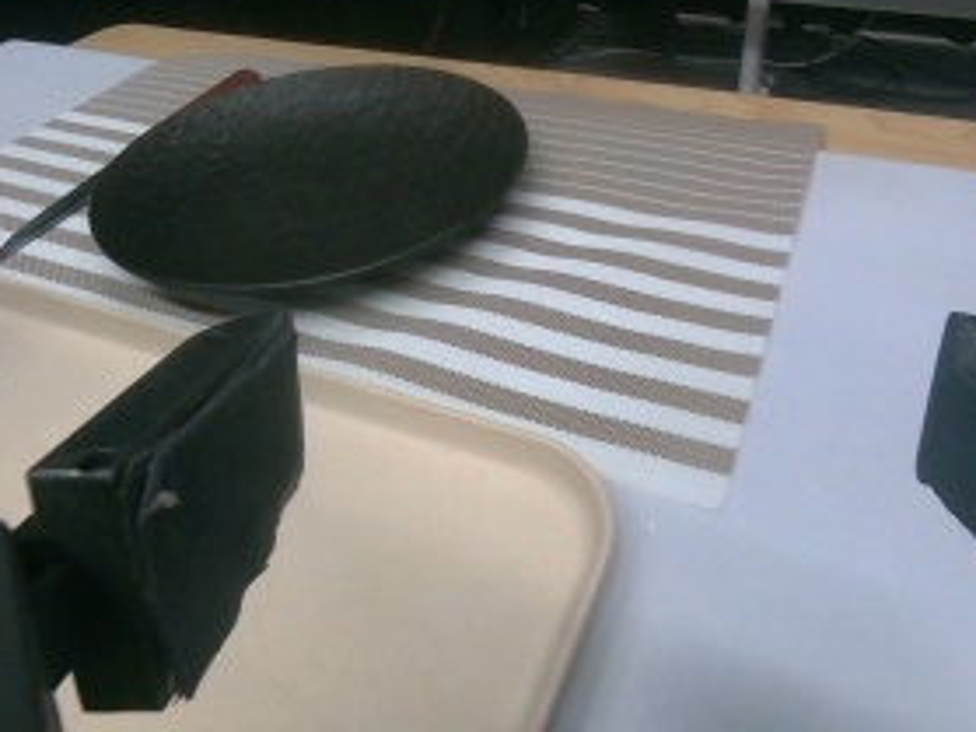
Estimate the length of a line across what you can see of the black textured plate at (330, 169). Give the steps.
Physical size ~ 20.2 cm
Opposite edges: (92, 227), (522, 131)
Size in pixels = sqrt((522 - 92)**2 + (227 - 131)**2) = 441 px
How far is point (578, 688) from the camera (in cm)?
19.6
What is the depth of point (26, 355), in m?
0.303
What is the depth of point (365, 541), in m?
0.229
